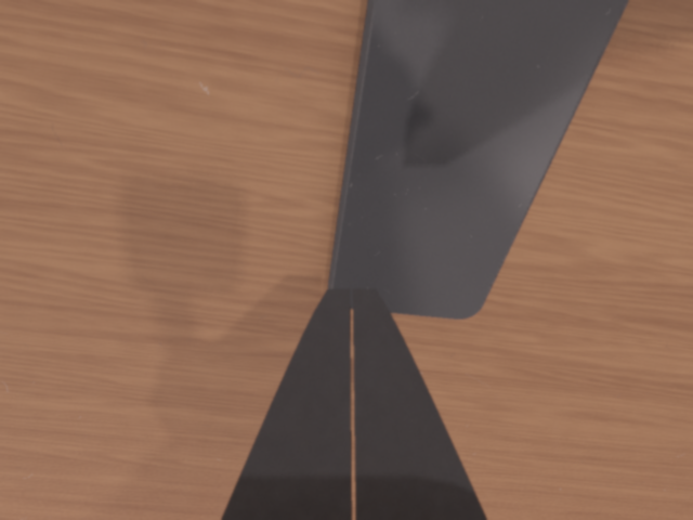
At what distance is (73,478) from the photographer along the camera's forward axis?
12.74 inches

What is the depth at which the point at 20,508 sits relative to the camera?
14.24 inches

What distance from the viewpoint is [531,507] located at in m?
0.35

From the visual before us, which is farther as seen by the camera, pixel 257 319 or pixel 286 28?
pixel 257 319

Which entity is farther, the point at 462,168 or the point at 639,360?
the point at 639,360

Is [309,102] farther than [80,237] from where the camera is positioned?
No

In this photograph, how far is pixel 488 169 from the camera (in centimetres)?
14.8

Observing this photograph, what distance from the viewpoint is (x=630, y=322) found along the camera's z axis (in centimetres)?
20.9

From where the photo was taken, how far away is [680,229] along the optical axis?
0.17 metres

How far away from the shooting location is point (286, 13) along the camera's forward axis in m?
0.12

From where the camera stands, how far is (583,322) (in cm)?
20.9

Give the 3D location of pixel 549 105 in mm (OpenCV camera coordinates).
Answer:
(64, -49, 134)

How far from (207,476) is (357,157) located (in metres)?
0.28

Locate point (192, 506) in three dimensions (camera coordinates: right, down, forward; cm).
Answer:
(-13.0, 20.7, 35.6)

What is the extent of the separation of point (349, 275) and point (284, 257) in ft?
0.10

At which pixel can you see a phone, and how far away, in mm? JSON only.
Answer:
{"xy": [456, 140], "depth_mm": 141}

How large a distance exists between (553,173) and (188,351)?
0.631 feet

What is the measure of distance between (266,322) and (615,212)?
6.31 inches
